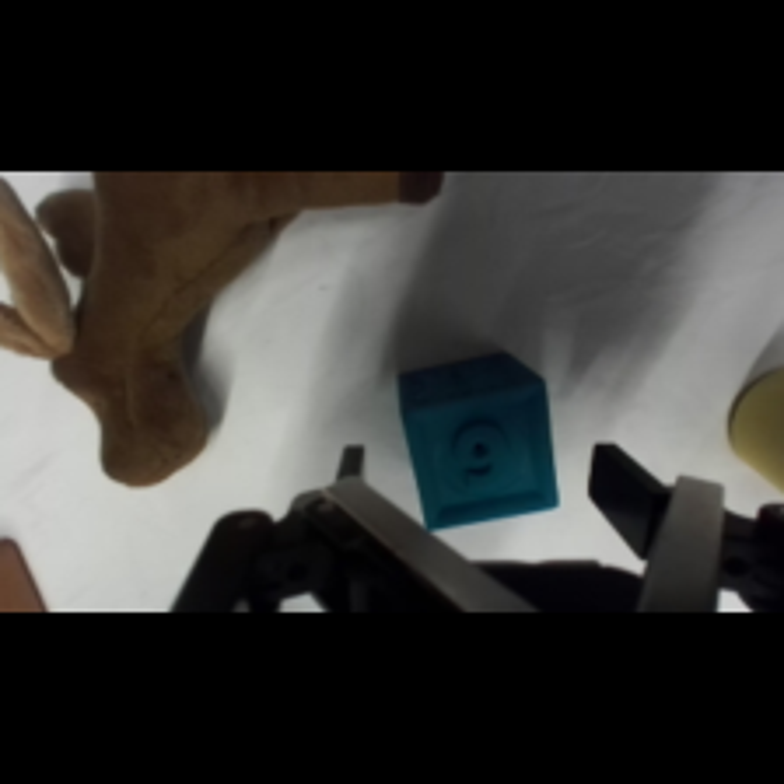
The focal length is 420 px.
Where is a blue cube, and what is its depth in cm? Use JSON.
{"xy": [481, 435], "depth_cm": 16.8}
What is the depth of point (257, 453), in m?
0.220
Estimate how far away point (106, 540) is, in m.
0.234
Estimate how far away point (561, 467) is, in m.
0.224
